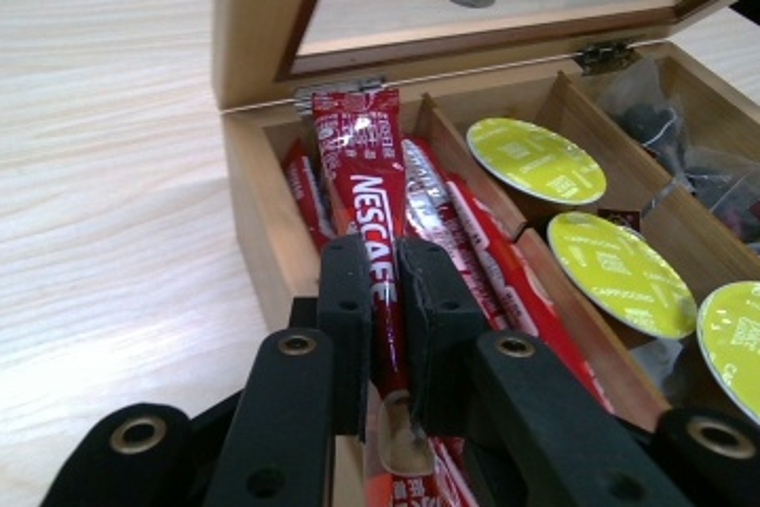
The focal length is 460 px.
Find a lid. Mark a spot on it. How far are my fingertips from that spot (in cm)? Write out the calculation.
Where the fingertips would meet: at (381, 284), depth ≈ 11.4 cm
Lid: at (625, 279), depth ≈ 14.0 cm
Forward = object depth - fingertip depth = 14.0 - 11.4 = 2.6 cm
Right of the fingertips ≈ 7.8 cm
Down from the fingertips ≈ 0.1 cm
Distance = √(forward² + right² + down²) = √(2.6² + 7.8² + 0.1²) = 8.2 cm
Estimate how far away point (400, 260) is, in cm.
9.3
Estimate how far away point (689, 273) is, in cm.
16.9
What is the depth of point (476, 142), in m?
0.168
